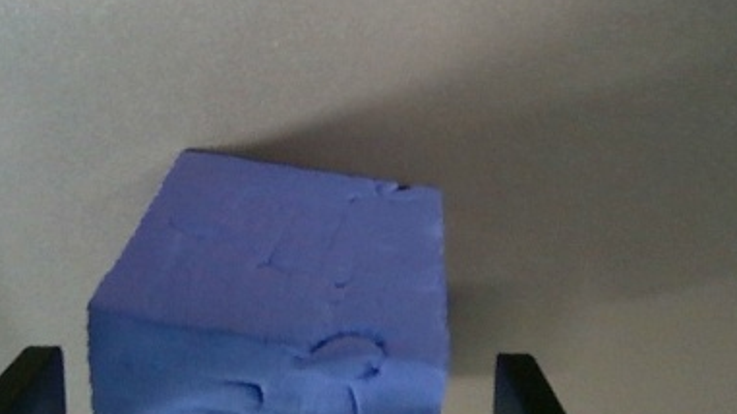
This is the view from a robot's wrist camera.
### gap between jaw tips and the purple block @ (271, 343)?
The gap is 5.0cm.

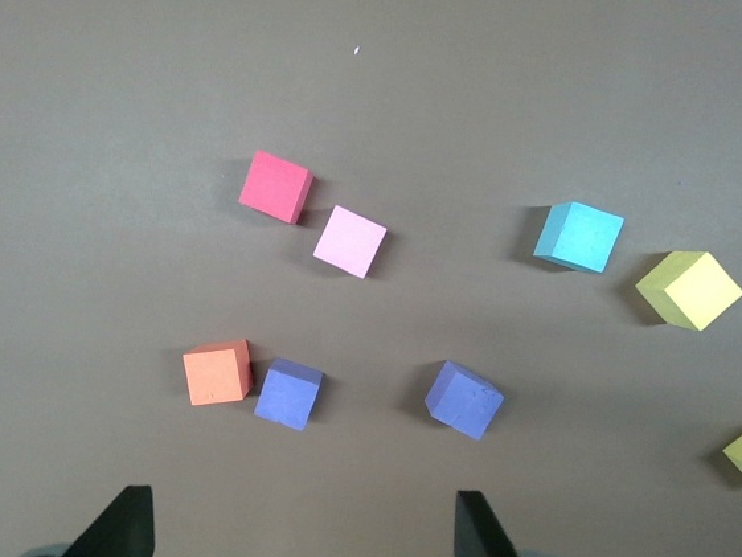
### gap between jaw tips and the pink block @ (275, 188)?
The gap is 43.4cm.

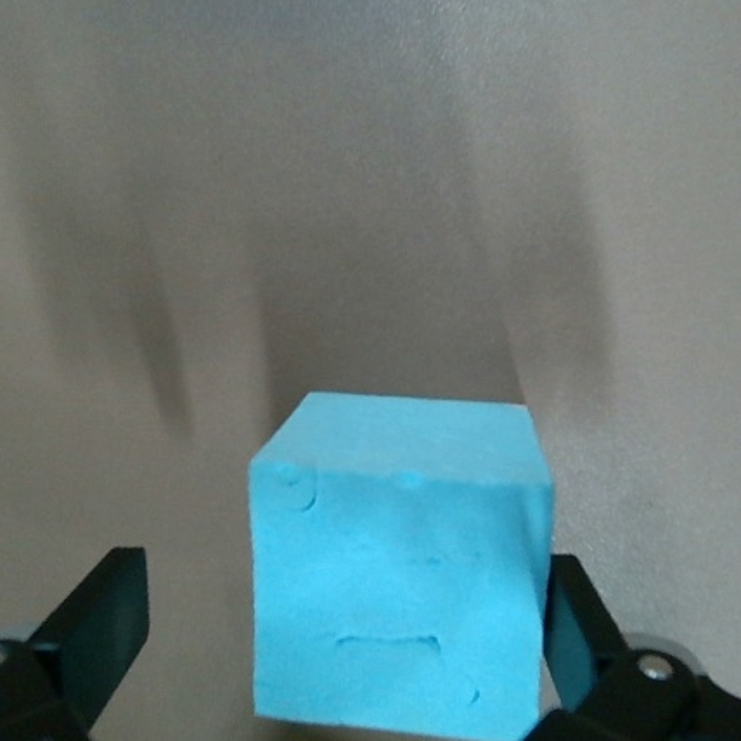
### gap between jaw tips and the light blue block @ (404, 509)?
The gap is 4.4cm.

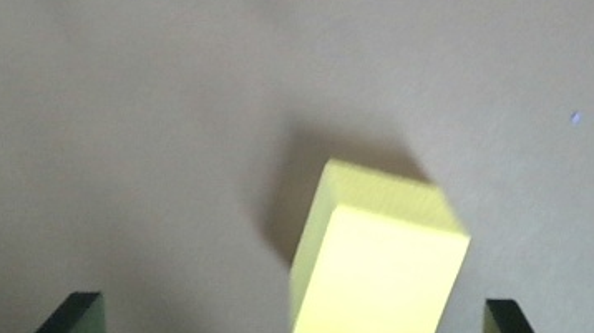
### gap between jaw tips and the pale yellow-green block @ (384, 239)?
The gap is 10.7cm.

